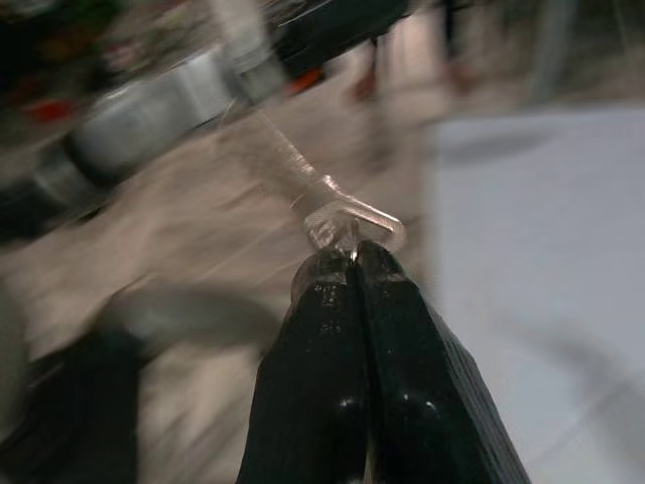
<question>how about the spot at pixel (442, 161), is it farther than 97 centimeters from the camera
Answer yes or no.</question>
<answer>No.</answer>
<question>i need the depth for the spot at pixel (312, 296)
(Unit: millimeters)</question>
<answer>The spot at pixel (312, 296) sits about 71 millimeters away.</answer>
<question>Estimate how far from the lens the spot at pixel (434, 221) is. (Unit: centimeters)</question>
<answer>36 centimeters or so.</answer>
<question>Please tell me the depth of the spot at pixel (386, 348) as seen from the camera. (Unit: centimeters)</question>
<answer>Approximately 6 centimeters.</answer>
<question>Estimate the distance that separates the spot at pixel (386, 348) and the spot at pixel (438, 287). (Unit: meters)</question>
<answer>0.27 meters</answer>
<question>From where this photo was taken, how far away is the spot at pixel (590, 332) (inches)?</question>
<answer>Estimated at 11 inches.</answer>
